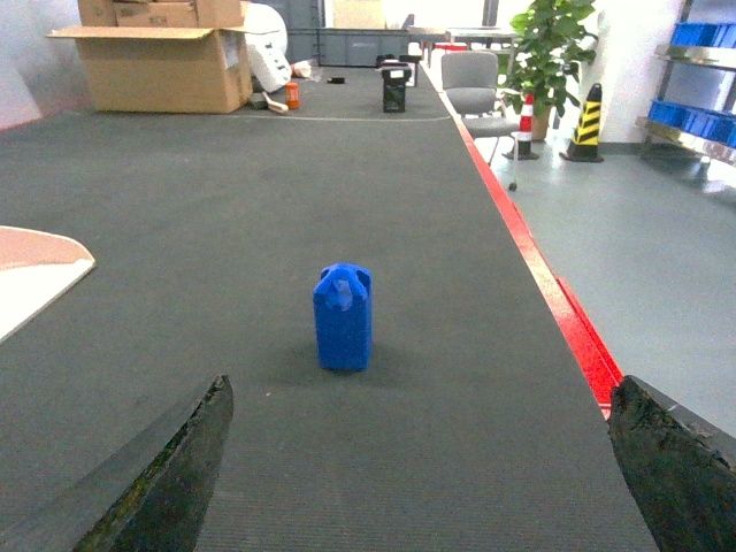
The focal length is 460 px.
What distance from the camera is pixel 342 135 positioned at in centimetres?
123.1

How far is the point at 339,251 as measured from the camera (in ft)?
2.140

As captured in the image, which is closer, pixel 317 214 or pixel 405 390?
pixel 405 390

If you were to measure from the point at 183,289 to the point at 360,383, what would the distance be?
0.277m

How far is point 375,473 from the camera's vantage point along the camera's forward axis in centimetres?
32.9

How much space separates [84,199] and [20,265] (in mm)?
285

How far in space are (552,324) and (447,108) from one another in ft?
4.145

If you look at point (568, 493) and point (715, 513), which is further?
point (568, 493)

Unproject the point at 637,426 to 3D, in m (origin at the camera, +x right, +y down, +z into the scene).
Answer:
(0.051, 0.027, 0.089)

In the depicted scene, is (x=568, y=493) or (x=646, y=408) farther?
(x=568, y=493)

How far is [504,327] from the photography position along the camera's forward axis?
0.485m

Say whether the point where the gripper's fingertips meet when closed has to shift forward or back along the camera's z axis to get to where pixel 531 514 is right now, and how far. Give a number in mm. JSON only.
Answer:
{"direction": "forward", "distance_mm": 200}

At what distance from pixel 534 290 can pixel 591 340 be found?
0.113 meters

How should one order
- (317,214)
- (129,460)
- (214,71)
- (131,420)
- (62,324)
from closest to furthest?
(129,460)
(131,420)
(62,324)
(317,214)
(214,71)

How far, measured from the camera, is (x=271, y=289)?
0.556 metres

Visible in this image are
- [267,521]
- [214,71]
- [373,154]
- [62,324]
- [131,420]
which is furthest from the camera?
[214,71]

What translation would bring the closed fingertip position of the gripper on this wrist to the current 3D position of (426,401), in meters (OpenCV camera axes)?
(0.033, 0.074, 0.287)

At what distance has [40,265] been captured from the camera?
0.585m

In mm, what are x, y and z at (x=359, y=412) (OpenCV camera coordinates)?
(-13, 103, 377)

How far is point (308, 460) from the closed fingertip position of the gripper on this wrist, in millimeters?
265

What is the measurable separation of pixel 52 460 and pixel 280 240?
0.403 meters

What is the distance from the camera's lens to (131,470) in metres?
0.069

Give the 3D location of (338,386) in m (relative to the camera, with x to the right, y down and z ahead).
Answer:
(-0.032, 0.088, 0.402)

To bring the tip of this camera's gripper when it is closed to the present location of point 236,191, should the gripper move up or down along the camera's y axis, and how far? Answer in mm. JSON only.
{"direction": "up", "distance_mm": 202}

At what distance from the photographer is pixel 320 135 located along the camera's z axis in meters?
1.230

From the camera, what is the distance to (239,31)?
150.0 centimetres
